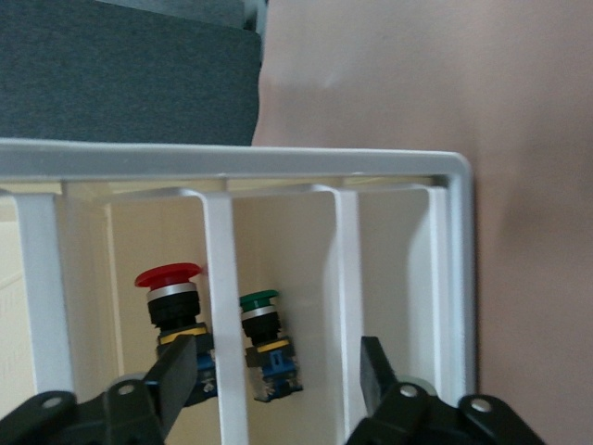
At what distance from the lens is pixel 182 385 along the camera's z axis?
142mm

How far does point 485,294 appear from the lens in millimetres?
216

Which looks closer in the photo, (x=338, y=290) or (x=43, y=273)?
(x=43, y=273)

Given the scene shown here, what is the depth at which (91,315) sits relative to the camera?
15.7 centimetres

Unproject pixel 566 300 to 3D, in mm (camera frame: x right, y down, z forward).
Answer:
(131, 36, 174)

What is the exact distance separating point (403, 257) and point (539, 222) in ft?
0.253

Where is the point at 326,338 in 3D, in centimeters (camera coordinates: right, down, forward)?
(1.6, 6.6, 21.1)

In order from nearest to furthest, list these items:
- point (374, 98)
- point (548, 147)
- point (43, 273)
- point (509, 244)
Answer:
point (43, 273)
point (548, 147)
point (509, 244)
point (374, 98)

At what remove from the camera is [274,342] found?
0.252m

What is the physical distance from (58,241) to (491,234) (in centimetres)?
21.7

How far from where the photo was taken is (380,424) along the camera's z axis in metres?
0.090

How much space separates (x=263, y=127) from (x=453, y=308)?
1.383ft

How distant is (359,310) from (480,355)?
0.301ft

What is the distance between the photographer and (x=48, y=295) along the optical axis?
0.130 metres

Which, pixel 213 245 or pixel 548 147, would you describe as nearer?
pixel 213 245

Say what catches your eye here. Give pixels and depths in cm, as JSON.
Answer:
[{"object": "green-capped button", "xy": [263, 343], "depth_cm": 25.4}, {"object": "red-capped button", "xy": [172, 316], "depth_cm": 21.4}]

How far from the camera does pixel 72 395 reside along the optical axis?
10.8 cm

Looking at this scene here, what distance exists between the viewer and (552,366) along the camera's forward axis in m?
0.182
